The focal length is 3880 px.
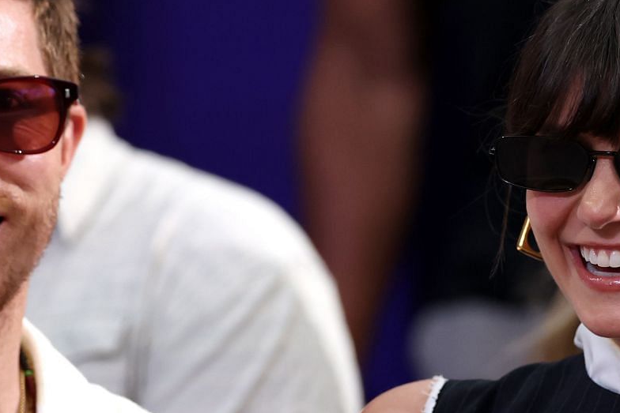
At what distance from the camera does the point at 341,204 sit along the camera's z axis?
6.66m

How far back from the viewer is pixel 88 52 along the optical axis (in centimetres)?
572

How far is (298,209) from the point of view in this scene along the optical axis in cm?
708

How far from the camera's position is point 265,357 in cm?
524

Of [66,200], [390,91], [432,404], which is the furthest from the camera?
[390,91]

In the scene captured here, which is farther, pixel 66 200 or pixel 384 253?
pixel 384 253

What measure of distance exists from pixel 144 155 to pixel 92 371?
1.99 feet

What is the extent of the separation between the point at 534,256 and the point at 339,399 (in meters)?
1.89

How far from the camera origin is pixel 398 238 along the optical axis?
676 cm

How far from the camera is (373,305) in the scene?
6809 mm

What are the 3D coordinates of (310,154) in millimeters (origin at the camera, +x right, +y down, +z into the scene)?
(1, -90, 6708)

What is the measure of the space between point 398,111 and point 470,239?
0.48 metres

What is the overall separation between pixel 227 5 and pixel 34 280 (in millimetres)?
1971

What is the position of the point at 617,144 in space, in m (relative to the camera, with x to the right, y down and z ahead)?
(0.25, -0.05, 3.20)

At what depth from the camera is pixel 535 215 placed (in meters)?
3.28

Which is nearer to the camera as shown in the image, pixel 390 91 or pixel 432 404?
pixel 432 404

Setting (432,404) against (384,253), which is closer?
(432,404)

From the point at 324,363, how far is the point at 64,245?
0.39 m

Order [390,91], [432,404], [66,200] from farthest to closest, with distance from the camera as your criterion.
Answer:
[390,91]
[66,200]
[432,404]

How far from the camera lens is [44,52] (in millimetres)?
3900

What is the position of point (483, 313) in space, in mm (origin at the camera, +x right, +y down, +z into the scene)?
(275, 169, 6140)

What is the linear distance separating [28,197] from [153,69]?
3440mm

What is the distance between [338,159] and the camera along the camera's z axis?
664 centimetres
